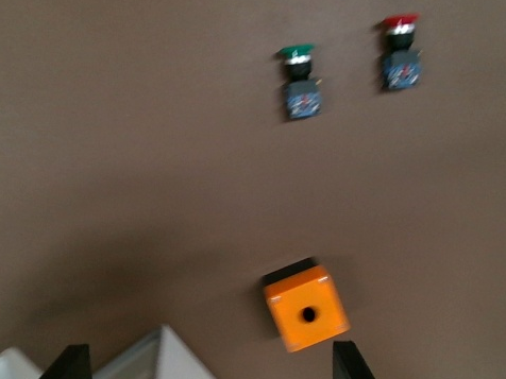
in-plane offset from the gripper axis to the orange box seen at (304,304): 8.8 cm right / 9.5 cm down
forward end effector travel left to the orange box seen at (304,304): 29.9 cm
